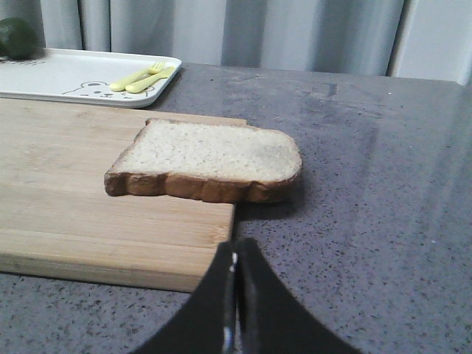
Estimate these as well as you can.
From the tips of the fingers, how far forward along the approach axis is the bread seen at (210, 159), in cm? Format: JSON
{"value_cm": 16.2}

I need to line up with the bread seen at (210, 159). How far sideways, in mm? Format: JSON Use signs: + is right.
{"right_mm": -22}

